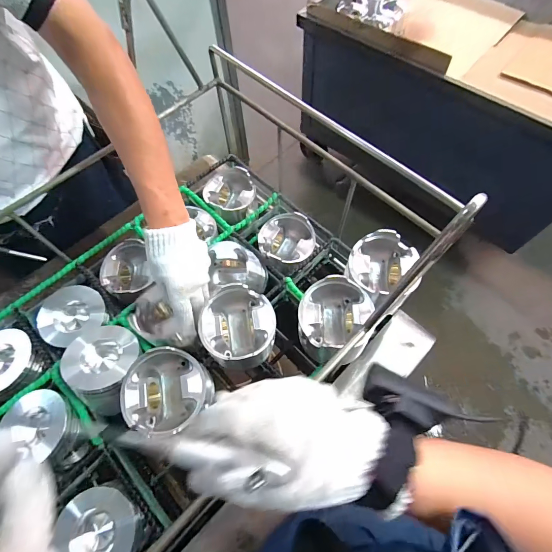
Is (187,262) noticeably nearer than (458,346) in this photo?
Yes

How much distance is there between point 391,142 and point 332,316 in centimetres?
111.3

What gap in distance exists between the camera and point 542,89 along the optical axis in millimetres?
1086

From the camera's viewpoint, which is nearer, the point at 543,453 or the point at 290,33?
the point at 543,453

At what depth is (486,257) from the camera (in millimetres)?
1438

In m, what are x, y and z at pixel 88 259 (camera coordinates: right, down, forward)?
(-0.363, -0.033, 0.634)

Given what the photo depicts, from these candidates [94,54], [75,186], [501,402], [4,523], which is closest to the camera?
[4,523]

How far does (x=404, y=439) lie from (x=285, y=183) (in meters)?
1.63

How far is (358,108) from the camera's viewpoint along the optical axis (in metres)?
1.35

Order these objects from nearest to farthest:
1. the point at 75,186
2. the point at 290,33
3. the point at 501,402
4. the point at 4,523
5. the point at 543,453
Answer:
the point at 4,523 < the point at 75,186 < the point at 543,453 < the point at 501,402 < the point at 290,33

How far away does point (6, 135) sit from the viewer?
0.50 m

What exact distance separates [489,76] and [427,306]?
906mm

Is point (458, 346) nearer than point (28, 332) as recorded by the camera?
No

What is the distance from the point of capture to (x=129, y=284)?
0.66 m

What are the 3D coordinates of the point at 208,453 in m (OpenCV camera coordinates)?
(-0.044, 0.116, 0.215)

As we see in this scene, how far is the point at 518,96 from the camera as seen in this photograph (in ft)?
3.73

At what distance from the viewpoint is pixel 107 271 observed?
0.62m

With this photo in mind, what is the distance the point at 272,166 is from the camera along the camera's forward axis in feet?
5.68

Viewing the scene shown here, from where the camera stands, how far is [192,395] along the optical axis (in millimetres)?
440

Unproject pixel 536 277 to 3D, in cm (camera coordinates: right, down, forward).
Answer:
(123.2, 0.6, 155.1)

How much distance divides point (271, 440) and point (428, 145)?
135.2 cm

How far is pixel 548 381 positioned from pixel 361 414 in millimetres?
1413

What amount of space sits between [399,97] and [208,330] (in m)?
1.21
